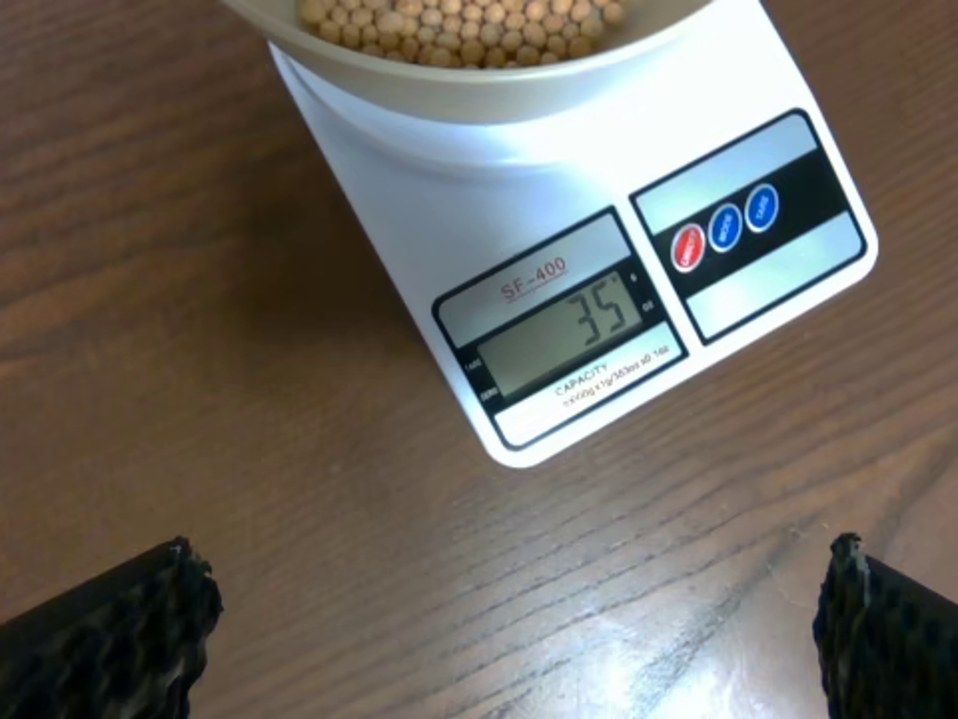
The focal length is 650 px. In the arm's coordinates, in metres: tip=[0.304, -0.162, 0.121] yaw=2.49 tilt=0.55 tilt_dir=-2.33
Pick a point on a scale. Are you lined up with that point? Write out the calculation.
Scale: pixel (611, 236)
Where the gripper would land: (494, 495)
Error right in the image ≈ 0.037 m
Error up in the image ≈ 0.085 m
Image right, in the arm's axes = (cos(yaw), sin(yaw)) = (cos(2.49), sin(2.49)) = (-0.795, 0.606)
Image up, in the arm's axes = (-sin(yaw), cos(yaw)) = (-0.606, -0.795)
Move = error right × image right + error up × image up = 0.037 × (-0.795, 0.606) + 0.085 × (-0.606, -0.795) = (-0.081, -0.045) m
Target = tip + move = (0.304, -0.162) + (-0.081, -0.045) = (0.223, -0.207) m
Distance to move = √((-0.081)² + (-0.045)²) = 0.093 m
Lined up (within 0.02 m)? 0.093 ≥ 0.02, so no
